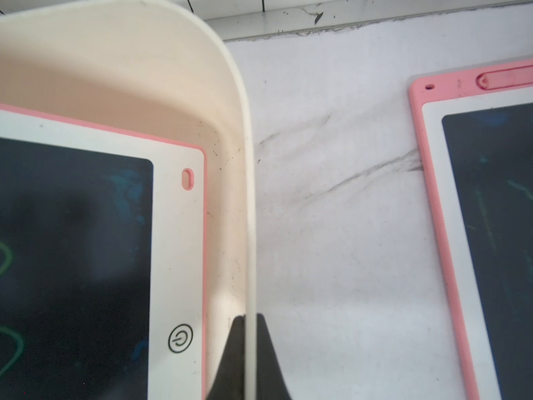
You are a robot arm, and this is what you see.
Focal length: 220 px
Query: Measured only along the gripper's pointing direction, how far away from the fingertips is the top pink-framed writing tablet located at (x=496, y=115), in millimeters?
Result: 62 mm
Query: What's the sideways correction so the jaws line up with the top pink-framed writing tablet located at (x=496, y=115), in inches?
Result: right by 5.1 in
